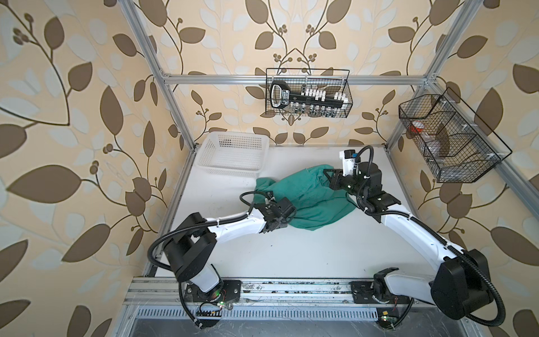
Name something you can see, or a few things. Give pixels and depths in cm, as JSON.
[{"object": "aluminium base rail", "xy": [153, 299], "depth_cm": 75.1}]
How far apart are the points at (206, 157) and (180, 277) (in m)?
0.748
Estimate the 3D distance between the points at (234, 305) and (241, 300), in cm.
2.8
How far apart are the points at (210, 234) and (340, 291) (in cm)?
58.1
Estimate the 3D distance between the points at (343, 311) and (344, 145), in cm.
83.1
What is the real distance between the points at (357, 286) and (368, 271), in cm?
8.1
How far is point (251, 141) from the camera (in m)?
1.164
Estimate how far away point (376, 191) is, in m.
0.632
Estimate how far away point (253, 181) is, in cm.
104.6
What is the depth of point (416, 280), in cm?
53.5
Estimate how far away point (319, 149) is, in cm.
122.0
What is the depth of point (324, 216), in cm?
91.3
